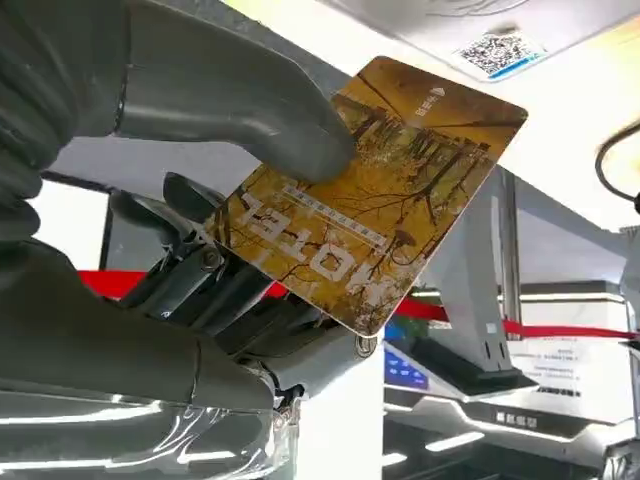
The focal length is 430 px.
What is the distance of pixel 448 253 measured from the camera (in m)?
1.354

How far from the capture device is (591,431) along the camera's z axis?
19.277ft

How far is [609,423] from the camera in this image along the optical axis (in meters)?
5.753

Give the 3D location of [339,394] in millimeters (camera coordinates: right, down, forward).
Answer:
(156, 1207, 3365)

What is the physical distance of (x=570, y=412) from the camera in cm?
610.1

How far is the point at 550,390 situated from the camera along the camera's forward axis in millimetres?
6327

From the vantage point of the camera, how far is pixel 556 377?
20.669ft

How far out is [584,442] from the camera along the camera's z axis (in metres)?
5.897

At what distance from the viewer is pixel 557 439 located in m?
6.133

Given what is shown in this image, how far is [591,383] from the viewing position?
5983 mm
